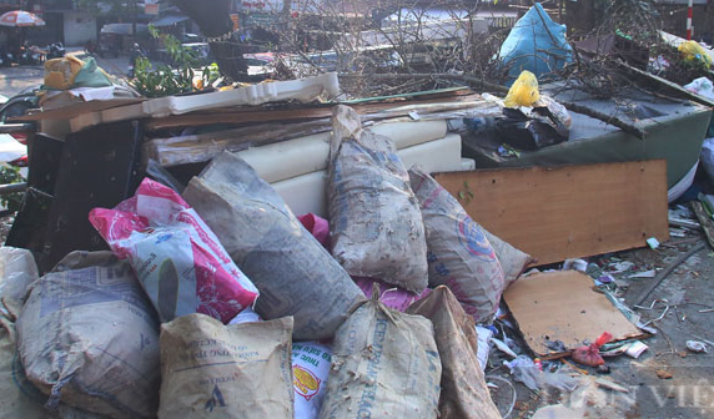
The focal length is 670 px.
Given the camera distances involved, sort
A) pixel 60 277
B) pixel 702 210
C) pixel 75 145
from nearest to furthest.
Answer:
1. pixel 60 277
2. pixel 75 145
3. pixel 702 210

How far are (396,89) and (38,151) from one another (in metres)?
2.88

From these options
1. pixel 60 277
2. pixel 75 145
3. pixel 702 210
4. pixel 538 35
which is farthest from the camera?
pixel 538 35

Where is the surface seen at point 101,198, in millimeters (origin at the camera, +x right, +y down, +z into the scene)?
(-1112, -51, 2939)

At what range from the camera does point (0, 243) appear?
4451mm

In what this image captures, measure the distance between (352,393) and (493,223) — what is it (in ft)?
6.83

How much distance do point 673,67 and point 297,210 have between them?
5353 mm

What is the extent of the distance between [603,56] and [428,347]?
169 inches

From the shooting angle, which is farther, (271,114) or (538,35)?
(538,35)

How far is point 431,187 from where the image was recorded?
10.6ft

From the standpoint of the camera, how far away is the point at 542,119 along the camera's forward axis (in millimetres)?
4358

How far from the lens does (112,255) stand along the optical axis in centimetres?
228

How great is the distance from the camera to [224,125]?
319cm

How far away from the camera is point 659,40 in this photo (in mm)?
7075

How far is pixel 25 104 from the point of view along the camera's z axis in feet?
28.1

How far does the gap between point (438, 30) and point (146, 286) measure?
16.9 feet

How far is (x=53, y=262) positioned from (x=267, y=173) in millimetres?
1044

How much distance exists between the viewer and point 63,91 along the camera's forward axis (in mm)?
3217

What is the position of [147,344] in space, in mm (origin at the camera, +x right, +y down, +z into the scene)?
(-615, 395, 2018)

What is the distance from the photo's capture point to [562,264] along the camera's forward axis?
404cm

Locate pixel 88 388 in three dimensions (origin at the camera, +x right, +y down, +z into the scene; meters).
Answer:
(-0.72, 0.48, 1.85)

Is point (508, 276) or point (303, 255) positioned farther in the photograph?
point (508, 276)

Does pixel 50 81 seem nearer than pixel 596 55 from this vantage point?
Yes
